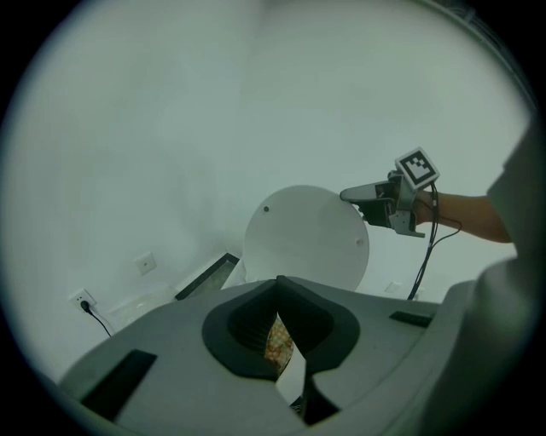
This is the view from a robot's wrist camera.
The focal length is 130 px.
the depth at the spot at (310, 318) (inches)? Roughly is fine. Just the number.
3
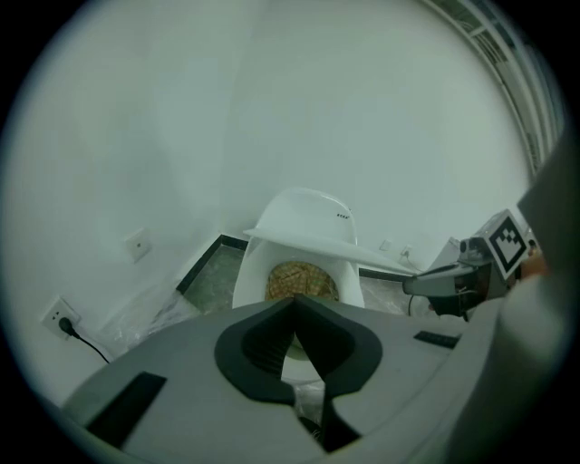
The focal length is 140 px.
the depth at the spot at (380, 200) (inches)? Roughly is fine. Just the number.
29
